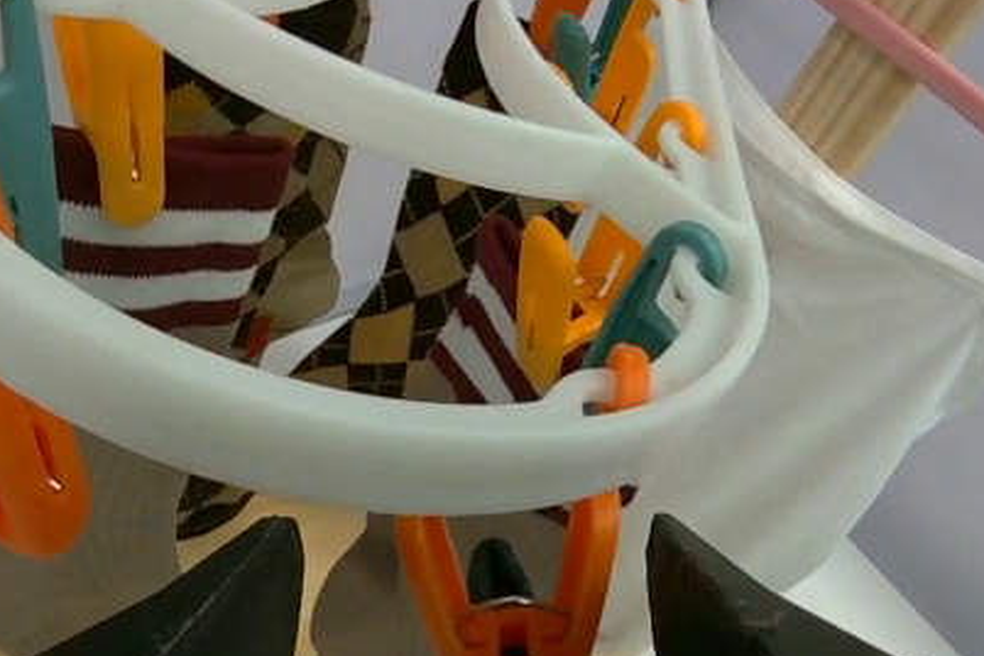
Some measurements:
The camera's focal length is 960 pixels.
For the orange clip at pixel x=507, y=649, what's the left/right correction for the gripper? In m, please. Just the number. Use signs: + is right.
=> 0.006
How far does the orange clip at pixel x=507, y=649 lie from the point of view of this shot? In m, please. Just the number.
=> 0.124
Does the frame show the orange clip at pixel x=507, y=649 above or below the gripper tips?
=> below
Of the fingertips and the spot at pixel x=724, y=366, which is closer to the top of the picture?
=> the spot at pixel x=724, y=366
